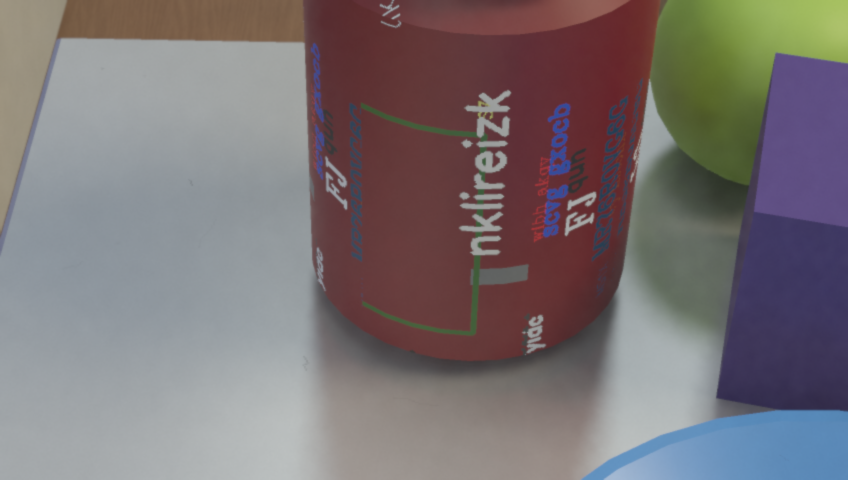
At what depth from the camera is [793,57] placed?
1.263 feet

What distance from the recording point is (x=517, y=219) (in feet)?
1.164

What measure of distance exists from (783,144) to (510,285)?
2.62 inches

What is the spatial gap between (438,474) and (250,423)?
44mm

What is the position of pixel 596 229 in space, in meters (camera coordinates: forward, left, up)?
(0.370, -0.038, 0.002)

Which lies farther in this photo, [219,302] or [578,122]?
[219,302]

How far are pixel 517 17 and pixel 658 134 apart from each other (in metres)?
0.141

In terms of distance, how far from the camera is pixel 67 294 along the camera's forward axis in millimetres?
405

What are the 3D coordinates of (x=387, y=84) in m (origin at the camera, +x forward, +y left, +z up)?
(0.336, 0.007, 0.031)

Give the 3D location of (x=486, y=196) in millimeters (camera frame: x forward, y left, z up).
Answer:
(349, -13, 9)

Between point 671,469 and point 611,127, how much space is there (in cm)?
7.2

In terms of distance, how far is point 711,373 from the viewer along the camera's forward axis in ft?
1.278

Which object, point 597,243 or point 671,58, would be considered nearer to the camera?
point 597,243

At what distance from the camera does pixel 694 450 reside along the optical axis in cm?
34.5

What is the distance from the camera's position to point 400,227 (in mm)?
360

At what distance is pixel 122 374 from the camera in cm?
38.6

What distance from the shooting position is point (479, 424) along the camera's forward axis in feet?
1.236

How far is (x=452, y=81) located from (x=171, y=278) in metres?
0.112

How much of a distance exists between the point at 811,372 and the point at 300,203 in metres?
0.138

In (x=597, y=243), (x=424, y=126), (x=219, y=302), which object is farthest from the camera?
(x=219, y=302)

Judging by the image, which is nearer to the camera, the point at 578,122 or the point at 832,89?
the point at 578,122

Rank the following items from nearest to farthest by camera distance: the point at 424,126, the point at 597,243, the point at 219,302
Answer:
the point at 424,126 → the point at 597,243 → the point at 219,302

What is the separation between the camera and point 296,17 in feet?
6.103
